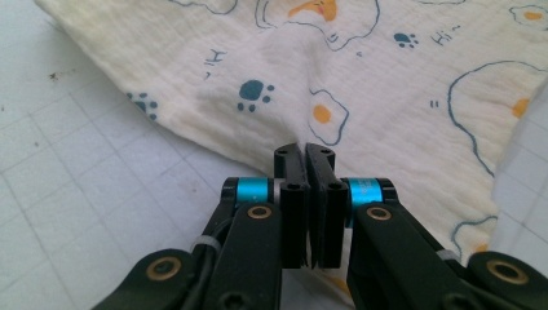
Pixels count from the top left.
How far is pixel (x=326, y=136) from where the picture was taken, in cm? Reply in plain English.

The camera is separated from pixel (x=326, y=136) by 12.0 centimetres.

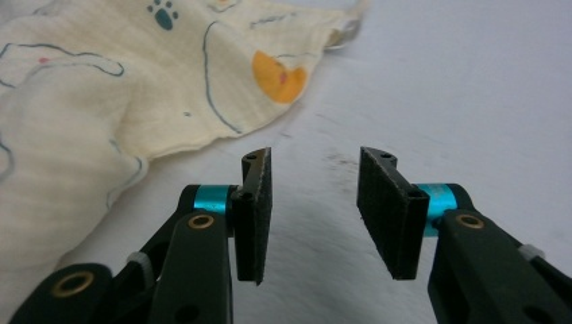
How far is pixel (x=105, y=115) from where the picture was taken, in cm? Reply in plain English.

The camera is separated from pixel (x=105, y=115) by 12.6 centimetres.

